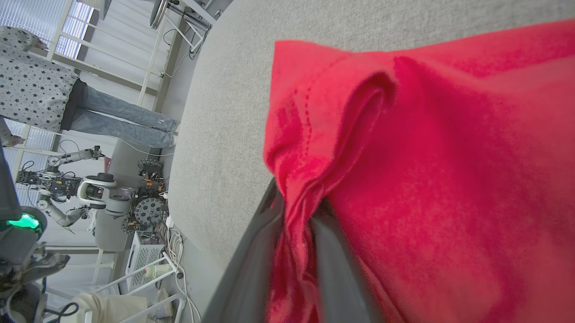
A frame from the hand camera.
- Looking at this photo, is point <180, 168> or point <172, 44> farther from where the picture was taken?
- Point <172, 44>.
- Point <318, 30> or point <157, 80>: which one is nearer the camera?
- Point <318, 30> is closer to the camera.
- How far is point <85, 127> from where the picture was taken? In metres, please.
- 1.71 m or so.
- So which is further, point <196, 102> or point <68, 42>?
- That's point <68, 42>.
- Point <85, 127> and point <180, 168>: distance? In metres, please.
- About 1.88 m.
